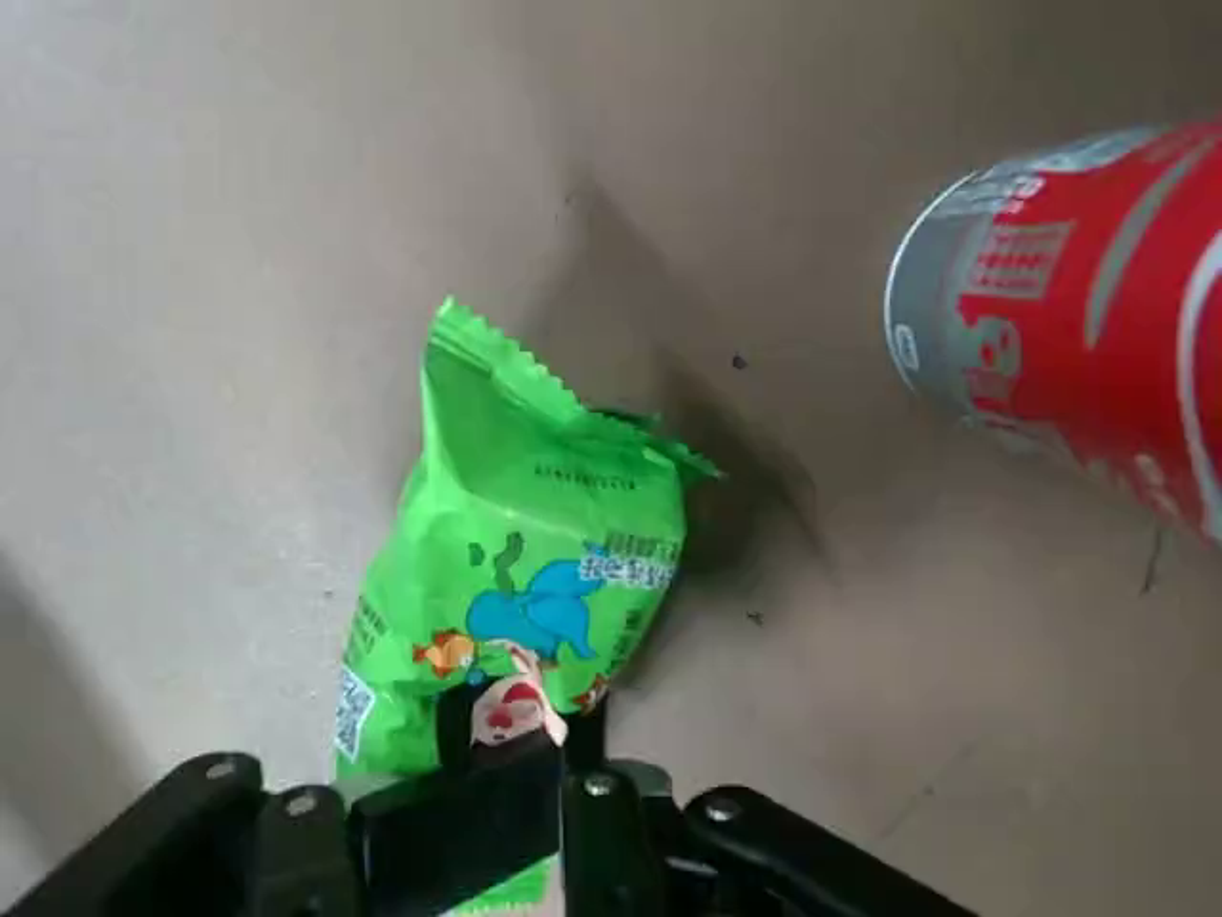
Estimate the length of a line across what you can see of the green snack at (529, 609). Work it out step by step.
Real size: about 4.7 cm
Edge pixels: (386, 543), (631, 656)
Size in pixels = sqrt((631 - 386)^2 + (656 - 543)^2) = 270 px
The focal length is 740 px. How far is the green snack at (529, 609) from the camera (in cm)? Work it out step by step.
Distance = focal length * real size / size in pixels = 740 * 4.7 / 270 = 12.9 cm
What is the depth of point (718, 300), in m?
0.146
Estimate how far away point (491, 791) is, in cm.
10.6
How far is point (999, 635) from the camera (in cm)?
16.3
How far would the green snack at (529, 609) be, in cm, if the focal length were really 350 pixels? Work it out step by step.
Distance = focal length * real size / size in pixels = 350 * 4.7 / 270 = 6.1 cm
